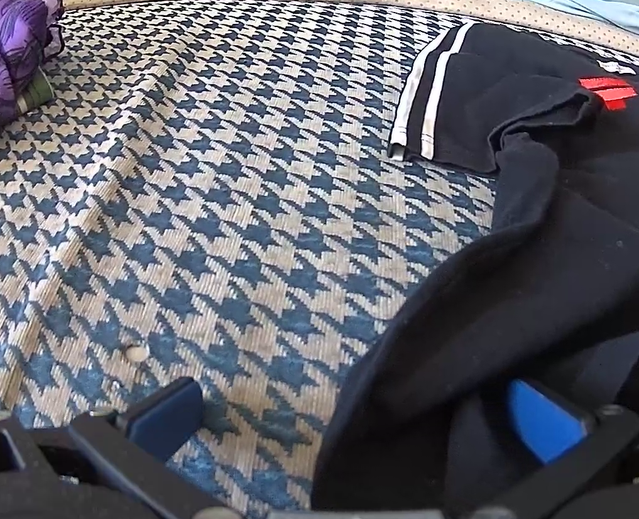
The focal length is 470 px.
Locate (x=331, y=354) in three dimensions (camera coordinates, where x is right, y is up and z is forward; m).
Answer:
(0.004, -0.035, 0.170)

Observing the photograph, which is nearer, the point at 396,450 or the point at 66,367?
the point at 396,450

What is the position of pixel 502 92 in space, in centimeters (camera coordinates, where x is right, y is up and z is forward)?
(11.7, 11.0, 27.5)

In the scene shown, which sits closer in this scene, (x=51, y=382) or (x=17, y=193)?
(x=51, y=382)

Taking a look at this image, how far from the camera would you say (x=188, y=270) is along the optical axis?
0.195 m

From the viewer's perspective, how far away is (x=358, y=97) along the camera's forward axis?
302 mm

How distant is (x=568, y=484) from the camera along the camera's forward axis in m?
0.063

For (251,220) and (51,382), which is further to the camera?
(251,220)

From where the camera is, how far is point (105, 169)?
0.232 m

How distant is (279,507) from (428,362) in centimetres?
6.6

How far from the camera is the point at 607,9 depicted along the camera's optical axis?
0.405 meters

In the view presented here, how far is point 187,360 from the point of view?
166mm

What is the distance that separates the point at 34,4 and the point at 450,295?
0.342 meters

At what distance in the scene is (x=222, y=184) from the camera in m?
0.235

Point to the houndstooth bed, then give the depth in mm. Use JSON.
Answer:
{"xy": [219, 217], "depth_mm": 219}

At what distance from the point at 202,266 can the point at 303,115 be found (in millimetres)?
135

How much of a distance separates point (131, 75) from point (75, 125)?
0.221ft

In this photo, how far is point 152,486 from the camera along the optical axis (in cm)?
6.8
